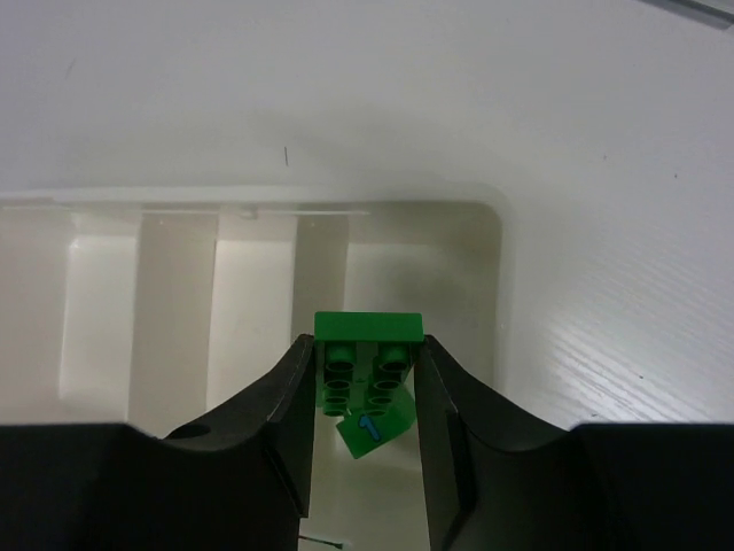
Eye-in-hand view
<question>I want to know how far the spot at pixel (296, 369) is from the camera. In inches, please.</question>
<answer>4.4in</answer>
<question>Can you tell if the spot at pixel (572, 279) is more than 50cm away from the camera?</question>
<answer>no</answer>
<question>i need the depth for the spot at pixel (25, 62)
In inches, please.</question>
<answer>13.5in</answer>
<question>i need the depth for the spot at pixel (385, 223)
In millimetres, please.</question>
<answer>199mm</answer>
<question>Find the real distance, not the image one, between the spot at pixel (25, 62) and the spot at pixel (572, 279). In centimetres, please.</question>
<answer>41.9cm</answer>
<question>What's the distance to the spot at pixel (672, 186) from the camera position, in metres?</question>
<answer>0.215m</answer>
